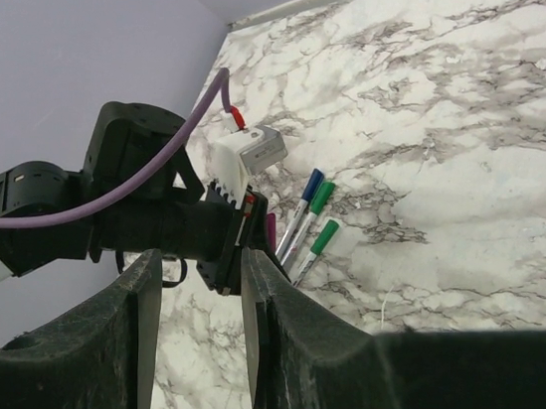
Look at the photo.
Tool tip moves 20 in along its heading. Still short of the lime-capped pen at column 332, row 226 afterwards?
no
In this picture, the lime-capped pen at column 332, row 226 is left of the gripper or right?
right
